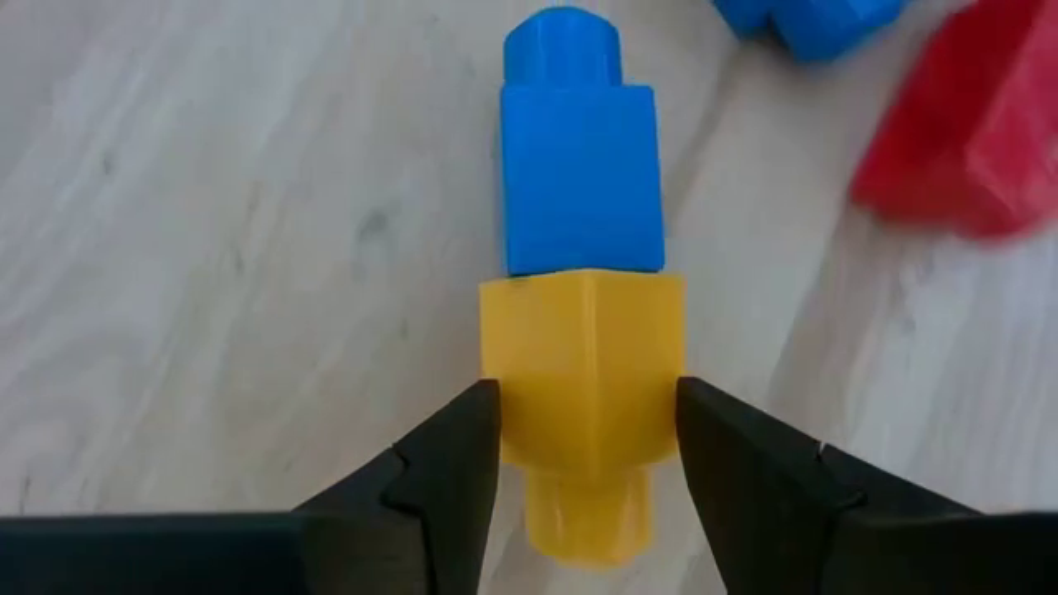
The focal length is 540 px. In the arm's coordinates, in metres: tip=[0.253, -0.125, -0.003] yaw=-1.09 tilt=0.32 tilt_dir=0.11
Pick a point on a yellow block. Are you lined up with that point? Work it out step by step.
Yellow block: pixel (582, 389)
Where the gripper would land: (582, 396)
Error right in the image: about -0.001 m
Error up in the image: about 0.004 m
Image right, in the arm's axes = (cos(yaw), sin(yaw)) = (cos(-1.09), sin(-1.09)) = (0.462, -0.887)
Image up, in the arm's axes = (-sin(yaw), cos(yaw)) = (0.887, 0.462)
Move = error right * image right + error up * image up = -0.001 * (0.462, -0.887) + 0.004 * (0.887, 0.462) = (0.003, 0.003) m
Goal = tip + move = (0.253, -0.125) + (0.003, 0.003) = (0.256, -0.122) m
Distance to move = sqrt(0.003^2 + 0.003^2) = 0.004 m
Lined up (within 0.02 m)? 0.004 < 0.02, so yes
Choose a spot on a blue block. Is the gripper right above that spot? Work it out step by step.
Blue block: pixel (581, 157)
Where the gripper would land: (582, 396)
Error right in the image: about 0.000 m
Error up in the image: about 0.047 m
Image right, in the arm's axes = (cos(yaw), sin(yaw)) = (cos(-1.09), sin(-1.09)) = (0.462, -0.887)
Image up, in the arm's axes = (-sin(yaw), cos(yaw)) = (0.887, 0.462)
Move = error right * image right + error up * image up = 0.000 * (0.462, -0.887) + 0.047 * (0.887, 0.462) = (0.042, 0.022) m
Goal = tip + move = (0.253, -0.125) + (0.042, 0.022) = (0.295, -0.103) m
Distance to move = sqrt(0.042^2 + 0.022^2) = 0.047 m
Lined up (within 0.02 m)? 0.047 >= 0.02, so no
